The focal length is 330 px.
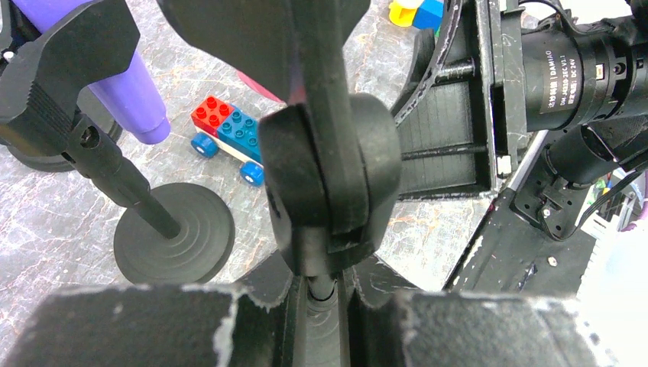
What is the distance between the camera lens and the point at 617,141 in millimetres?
314

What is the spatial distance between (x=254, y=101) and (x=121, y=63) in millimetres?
247

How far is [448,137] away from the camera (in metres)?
0.167

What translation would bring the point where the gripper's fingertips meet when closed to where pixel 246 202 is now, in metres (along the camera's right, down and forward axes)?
(-0.085, 0.001, 0.199)

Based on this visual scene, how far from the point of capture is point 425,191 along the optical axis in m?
0.173

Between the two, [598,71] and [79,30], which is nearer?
[79,30]

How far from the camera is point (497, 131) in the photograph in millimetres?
163

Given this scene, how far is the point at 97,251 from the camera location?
1.018ft

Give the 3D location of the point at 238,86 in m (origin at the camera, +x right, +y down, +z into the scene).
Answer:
(-0.113, -0.123, 0.413)

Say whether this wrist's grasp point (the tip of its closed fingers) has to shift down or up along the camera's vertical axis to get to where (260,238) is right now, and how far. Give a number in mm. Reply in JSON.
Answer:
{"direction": "down", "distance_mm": 36}

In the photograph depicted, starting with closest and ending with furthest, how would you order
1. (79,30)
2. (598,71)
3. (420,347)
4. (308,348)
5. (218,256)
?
(420,347), (79,30), (598,71), (308,348), (218,256)

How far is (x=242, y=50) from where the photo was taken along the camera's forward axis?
2.65 inches

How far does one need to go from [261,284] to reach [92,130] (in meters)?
0.145

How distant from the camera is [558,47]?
6.70 inches

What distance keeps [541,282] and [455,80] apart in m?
0.290

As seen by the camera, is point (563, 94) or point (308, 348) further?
point (308, 348)

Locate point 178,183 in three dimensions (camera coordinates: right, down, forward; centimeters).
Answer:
(-15.3, -0.1, 33.4)

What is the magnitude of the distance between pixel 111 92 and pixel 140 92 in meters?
0.016

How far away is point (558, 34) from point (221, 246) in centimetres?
29.8

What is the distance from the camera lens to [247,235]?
33.3 cm

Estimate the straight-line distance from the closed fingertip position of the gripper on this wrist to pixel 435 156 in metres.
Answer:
0.068

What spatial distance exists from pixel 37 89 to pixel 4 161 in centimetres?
31.0

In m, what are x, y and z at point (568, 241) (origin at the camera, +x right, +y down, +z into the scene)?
(0.269, 0.064, 0.368)

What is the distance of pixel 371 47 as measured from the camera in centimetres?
47.1

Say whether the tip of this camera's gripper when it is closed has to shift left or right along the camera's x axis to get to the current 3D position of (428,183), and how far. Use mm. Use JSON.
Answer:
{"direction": "right", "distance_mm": 54}

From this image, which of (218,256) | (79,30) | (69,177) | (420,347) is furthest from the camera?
(69,177)

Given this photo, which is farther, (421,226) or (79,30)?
(421,226)
